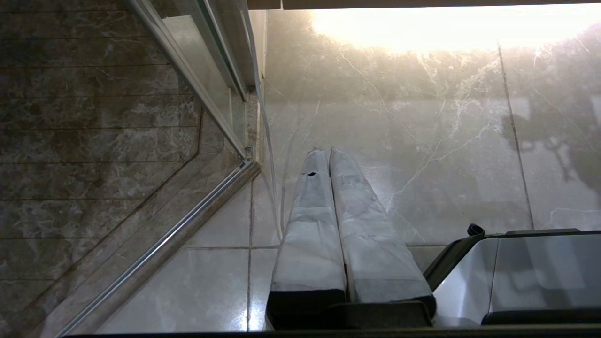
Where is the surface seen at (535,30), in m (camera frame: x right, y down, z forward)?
(0.578, -0.351, 0.728)

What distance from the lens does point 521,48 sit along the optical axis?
0.717m

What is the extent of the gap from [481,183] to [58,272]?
89.1 centimetres

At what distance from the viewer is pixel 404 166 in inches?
25.75

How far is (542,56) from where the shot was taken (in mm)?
710

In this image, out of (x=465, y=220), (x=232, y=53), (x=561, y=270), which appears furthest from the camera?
(x=465, y=220)

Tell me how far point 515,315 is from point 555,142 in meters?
0.493

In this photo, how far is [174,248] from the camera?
1.966 ft

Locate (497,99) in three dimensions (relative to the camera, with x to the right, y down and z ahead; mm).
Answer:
(456, -172, 686)

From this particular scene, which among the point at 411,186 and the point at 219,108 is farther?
the point at 411,186

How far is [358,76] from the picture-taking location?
2.334ft

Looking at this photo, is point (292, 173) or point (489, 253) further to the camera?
point (292, 173)

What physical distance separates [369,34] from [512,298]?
2.067ft

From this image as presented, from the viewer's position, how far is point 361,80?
2.326 ft

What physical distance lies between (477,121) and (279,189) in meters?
0.473

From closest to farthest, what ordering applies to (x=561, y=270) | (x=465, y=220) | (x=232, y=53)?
(x=561, y=270), (x=232, y=53), (x=465, y=220)

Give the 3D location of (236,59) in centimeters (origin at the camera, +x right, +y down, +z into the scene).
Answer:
(-11.8, -21.5, 56.3)

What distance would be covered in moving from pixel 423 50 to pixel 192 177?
0.615 m

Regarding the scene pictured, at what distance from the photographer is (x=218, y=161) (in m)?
0.630

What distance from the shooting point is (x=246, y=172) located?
622 mm

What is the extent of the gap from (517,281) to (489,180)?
0.327 m

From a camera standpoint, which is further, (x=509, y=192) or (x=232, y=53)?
(x=509, y=192)

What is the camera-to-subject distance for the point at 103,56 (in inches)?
28.41
